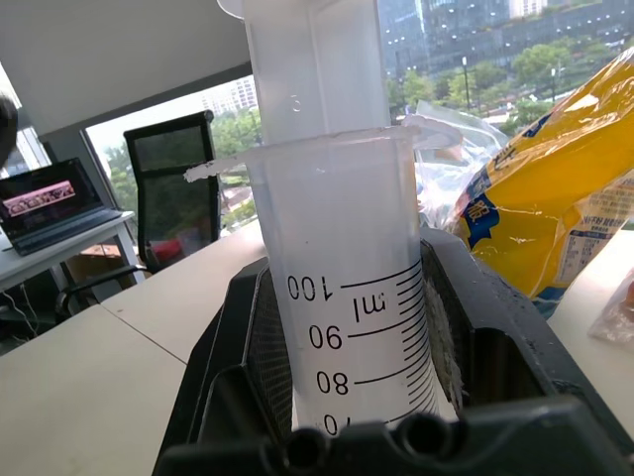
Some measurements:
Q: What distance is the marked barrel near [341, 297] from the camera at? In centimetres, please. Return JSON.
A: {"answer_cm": 7.9}
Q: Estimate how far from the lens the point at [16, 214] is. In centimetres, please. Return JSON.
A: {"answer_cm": 107.8}
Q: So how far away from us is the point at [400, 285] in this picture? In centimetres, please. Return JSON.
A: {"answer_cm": 8.2}
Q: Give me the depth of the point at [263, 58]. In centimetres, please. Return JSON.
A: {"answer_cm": 7.8}
